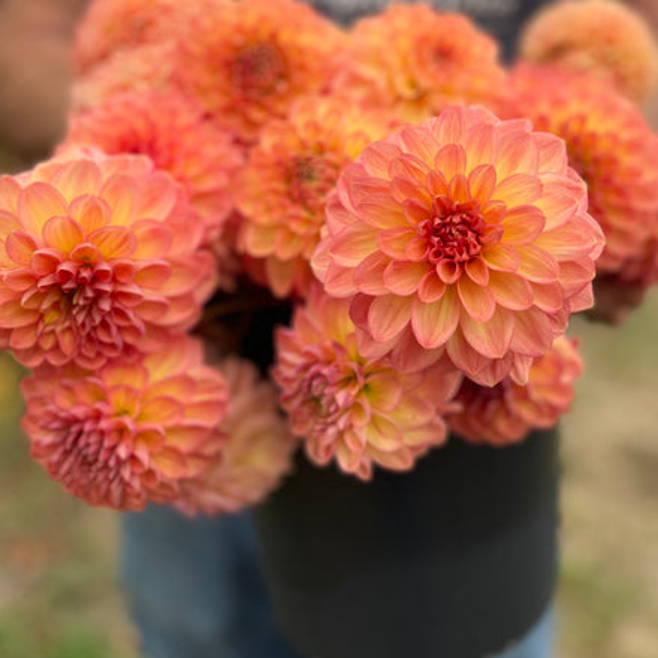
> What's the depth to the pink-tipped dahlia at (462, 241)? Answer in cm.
~76.4 cm.
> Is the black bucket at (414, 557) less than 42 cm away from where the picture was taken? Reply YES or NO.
NO.
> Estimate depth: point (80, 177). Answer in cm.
~82.9 cm.
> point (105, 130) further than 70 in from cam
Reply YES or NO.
NO.
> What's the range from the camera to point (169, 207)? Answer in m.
~0.844 m.
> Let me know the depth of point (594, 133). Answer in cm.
~91.2 cm.
